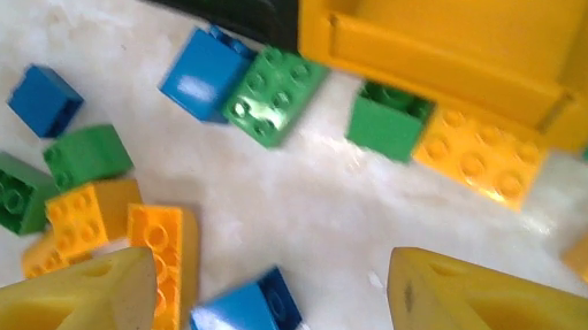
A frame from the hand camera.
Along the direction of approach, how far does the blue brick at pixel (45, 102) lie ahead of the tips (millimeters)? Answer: 180 mm.
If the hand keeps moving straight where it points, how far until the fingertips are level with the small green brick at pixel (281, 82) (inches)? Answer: 5 in.
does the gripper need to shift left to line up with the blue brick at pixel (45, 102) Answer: Yes.
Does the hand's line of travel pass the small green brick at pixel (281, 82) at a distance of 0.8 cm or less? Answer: No.
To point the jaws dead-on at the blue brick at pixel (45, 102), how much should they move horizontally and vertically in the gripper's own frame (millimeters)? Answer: Left by 138 mm, down by 50 mm.
